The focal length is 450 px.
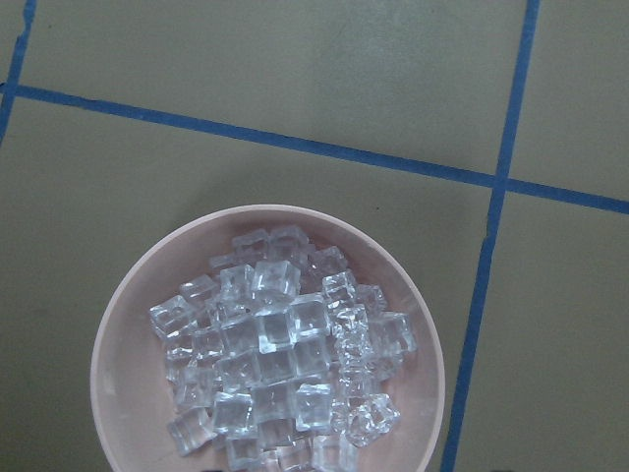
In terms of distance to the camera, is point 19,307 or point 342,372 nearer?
point 342,372

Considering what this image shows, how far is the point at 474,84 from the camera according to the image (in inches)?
14.20

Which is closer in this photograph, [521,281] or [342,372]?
[342,372]

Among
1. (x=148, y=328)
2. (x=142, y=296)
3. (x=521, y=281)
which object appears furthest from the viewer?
(x=521, y=281)

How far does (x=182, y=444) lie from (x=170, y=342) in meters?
0.069

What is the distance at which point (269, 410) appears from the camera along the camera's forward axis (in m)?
0.296

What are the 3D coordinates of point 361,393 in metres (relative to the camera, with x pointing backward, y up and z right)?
(-0.302, -0.106, 0.030)

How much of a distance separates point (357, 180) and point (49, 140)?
0.253 m

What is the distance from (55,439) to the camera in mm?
358

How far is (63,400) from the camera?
35.9 centimetres

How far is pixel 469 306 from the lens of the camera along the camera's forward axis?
353 millimetres

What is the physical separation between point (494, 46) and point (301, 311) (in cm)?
26.0

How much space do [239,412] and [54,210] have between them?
222 mm

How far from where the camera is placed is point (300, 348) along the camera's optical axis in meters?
0.296

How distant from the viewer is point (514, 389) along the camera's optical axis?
349mm

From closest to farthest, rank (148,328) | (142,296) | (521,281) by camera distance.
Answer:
(142,296)
(148,328)
(521,281)

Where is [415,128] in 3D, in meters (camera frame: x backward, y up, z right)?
(-0.361, 0.084, 0.079)

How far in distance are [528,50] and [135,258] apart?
35.4cm

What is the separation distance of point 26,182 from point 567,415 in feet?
1.528

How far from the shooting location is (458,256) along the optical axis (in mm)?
355

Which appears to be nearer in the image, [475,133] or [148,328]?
[148,328]

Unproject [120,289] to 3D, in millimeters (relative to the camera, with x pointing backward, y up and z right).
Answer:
(-263, -32, -113)

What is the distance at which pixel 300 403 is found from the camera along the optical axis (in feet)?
0.971
